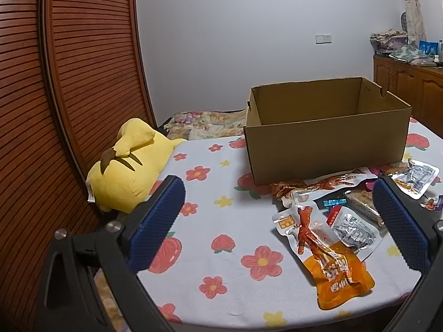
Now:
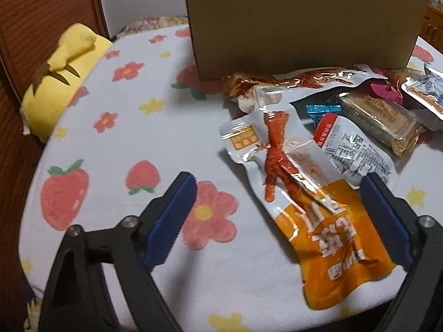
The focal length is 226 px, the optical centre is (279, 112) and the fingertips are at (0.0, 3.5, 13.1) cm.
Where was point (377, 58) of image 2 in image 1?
[377, 157]
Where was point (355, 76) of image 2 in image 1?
[356, 179]
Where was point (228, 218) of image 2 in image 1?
[277, 264]
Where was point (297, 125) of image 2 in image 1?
[317, 213]
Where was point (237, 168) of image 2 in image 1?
[282, 238]
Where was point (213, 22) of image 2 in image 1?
[264, 151]
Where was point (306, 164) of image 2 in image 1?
[321, 234]
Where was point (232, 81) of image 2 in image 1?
[277, 187]
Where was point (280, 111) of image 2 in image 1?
[307, 206]
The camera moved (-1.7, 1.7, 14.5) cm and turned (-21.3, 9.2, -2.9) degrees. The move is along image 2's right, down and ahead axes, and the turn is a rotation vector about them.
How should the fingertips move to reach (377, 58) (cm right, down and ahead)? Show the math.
Match in image 1: (377, 157)
Lens distortion: significant, but it mostly cancels in the depth
Without the rotation = (377, 157) rotated by (21.3, -9.2, 2.9) degrees = (335, 75)
Parallax in x = 335 − 377 = -42 px
Pixels from centre = 335 − 279 = 56 px
Depth = (focal length × move right − pixels from centre × move ahead) / parallax = (226 × (-1.7) − 56 × 14.5) / (-42) = (-384.2 − 812) / (-42) = -1196.2 / (-42) = 28.5 cm
Right of the camera ≈ 13.6 cm
Down from the camera ≈ -7.6 cm
From the fingertips = (right, down, depth) − fingertips = (13.6, -7.6, 28.5) − (0.0, 3.5, 13.1) = (13.6, -11.1, 15.4) cm
Is that point where the fingertips would close? no
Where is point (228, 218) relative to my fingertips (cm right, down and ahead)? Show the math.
Match in image 1: (277, 264)
Lens distortion: too large to triangulate
Depth ≈ 14.6 cm
Right of the camera ≈ -3.7 cm
Down from the camera ≈ 7.6 cm
From the fingertips = (right, down, depth) − fingertips = (-3.7, 7.6, 14.6) − (0.0, 3.5, 13.1) = (-3.7, 4.1, 1.5) cm
Is that point where the fingertips would close? no
